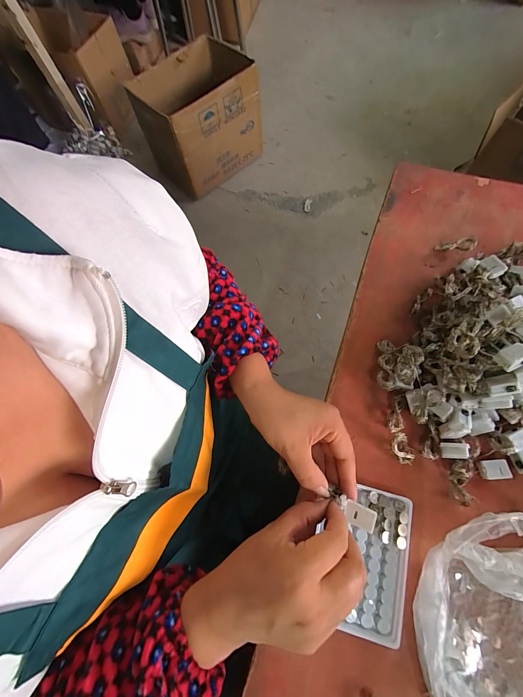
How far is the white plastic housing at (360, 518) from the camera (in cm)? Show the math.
Opposite edges: (343, 509), (375, 523)
True size ≈ 3.2 cm
Apparent size = √((375 − 343)² + (523 − 509)²) = 35 px
Focal length ≈ 280 px
Distance = focal length × true size / apparent size = 280 × 3.2 / 35 = 25.6 cm
